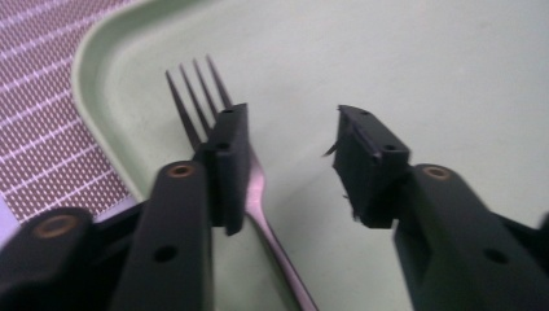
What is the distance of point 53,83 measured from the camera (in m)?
0.117

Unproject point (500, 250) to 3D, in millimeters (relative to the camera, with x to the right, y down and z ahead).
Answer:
(44, 18, 54)

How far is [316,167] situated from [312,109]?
29mm

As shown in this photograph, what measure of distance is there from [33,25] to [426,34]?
194 mm

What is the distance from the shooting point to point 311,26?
144 mm

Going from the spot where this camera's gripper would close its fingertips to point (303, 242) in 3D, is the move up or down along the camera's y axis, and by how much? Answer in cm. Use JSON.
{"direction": "down", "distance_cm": 4.4}

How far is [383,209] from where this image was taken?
0.280 ft

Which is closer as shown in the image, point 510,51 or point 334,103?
point 334,103

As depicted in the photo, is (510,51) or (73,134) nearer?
(73,134)

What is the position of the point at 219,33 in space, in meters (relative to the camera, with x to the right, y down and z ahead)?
(-0.026, -0.058, 0.133)

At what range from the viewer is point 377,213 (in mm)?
86

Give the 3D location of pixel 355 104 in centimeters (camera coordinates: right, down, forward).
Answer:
(4.1, -2.6, 14.3)

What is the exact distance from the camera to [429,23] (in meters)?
0.161

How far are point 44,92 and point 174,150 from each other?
0.191 ft

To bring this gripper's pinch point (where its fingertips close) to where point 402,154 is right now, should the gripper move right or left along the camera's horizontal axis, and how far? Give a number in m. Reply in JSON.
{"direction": "right", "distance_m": 0.030}

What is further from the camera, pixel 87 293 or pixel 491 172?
pixel 491 172

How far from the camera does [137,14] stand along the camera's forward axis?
0.394 ft

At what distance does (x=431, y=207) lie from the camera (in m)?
0.065

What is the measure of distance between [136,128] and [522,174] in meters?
0.205

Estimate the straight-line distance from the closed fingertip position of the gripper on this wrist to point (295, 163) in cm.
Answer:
2.5

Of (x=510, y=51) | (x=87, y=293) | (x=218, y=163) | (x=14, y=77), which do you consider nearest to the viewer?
(x=87, y=293)

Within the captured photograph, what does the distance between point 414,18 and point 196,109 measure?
5.25 inches

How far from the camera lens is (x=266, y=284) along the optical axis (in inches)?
4.71

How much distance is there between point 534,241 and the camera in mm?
63

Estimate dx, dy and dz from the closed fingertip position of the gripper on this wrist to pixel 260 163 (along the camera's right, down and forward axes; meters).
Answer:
(-0.011, 0.008, 0.020)

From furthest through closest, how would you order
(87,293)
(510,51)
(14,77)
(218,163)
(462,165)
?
(510,51) → (462,165) → (14,77) → (218,163) → (87,293)

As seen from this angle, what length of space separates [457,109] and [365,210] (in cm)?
11.1
